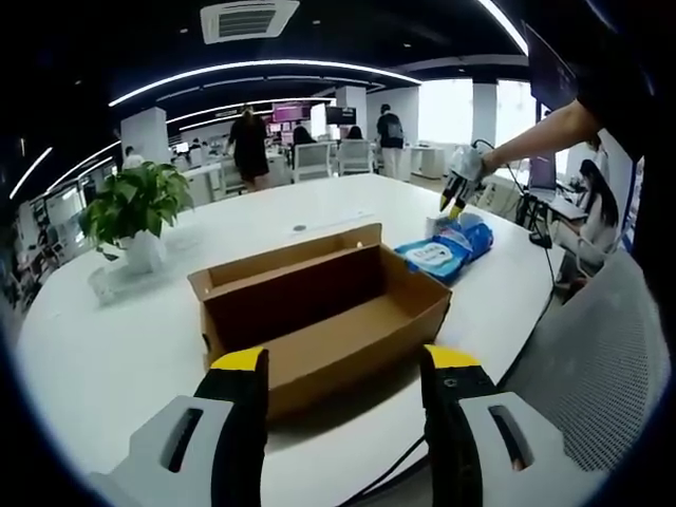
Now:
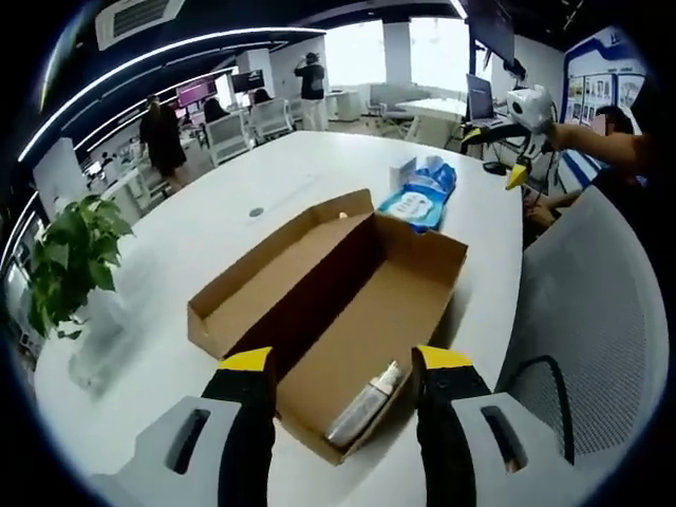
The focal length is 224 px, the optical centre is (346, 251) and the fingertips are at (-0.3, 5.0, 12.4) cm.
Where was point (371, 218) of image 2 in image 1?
[375, 248]
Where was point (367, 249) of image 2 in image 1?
[368, 278]
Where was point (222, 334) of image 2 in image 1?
[216, 292]
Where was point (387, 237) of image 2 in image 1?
[388, 271]
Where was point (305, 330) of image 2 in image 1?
[285, 320]
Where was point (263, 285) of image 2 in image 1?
[267, 274]
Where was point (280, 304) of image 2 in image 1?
[264, 285]
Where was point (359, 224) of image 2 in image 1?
[361, 250]
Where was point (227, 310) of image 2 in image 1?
[233, 284]
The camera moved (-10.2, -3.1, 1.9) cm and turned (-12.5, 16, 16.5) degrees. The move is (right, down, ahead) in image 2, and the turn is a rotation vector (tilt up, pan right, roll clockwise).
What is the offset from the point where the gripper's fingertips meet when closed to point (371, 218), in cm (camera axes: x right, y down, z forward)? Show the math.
In image 1: (375, 248)
Lens distortion: small
With the camera's turn undone = (375, 248) rotated by (12.5, -16, -16.5) degrees = (303, 199)
Shift in x = 303 - 371 = -68 px
Pixels from centre = 303 - 346 = -43 px
Depth = (focal length × move right - pixels from centre × move ahead) / shift = (224 × (-10.2) - (-43) × 1.9) / (-68) = (-2284.8 - (-81.7)) / (-68) = -2203.1 / (-68) = 32.4 cm
Right of the camera = (x - centre x) × depth / focal length = (371 - 346) × 32.4 / 224 = 3.6 cm
Down from the camera = (y - centre y) × depth / focal length = (218 - 251) × 32.4 / 224 = -4.8 cm
From the fingertips = (right, down, depth) - fingertips = (3.6, -4.8, 32.4) - (-0.3, 5.0, 12.4) = (3.9, -9.8, 20.0) cm
Would the fingertips close on that exact spot? no
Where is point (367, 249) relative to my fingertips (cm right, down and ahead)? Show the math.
In image 1: (368, 278)
Lens distortion: small
With the camera's turn undone = (368, 278) rotated by (12.5, -16, -16.5) degrees = (305, 231)
Shift in x = 305 - 367 = -62 px
Pixels from centre = 305 - 346 = -41 px
Depth = (focal length × move right - pixels from centre × move ahead) / shift = (224 × (-10.2) - (-41) × 1.9) / (-62) = (-2284.8 - (-77.9)) / (-62) = -2206.9 / (-62) = 35.6 cm
Right of the camera = (x - centre x) × depth / focal length = (367 - 346) × 35.6 / 224 = 3.3 cm
Down from the camera = (y - centre y) × depth / focal length = (249 - 251) × 35.6 / 224 = -0.3 cm
From the fingertips = (right, down, depth) - fingertips = (3.3, -0.3, 35.6) - (-0.3, 5.0, 12.4) = (3.6, -5.3, 23.2) cm
Would the fingertips close on that exact spot? no
